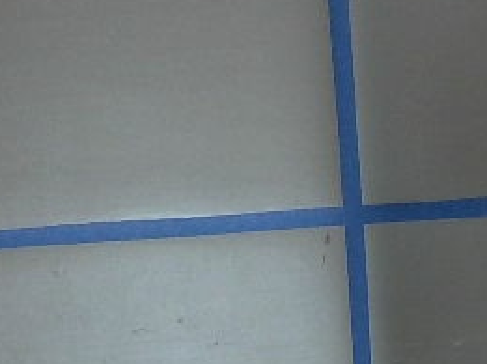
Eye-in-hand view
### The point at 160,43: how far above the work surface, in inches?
Its height is 0.0 inches.

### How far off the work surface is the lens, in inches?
It's 17.6 inches up.

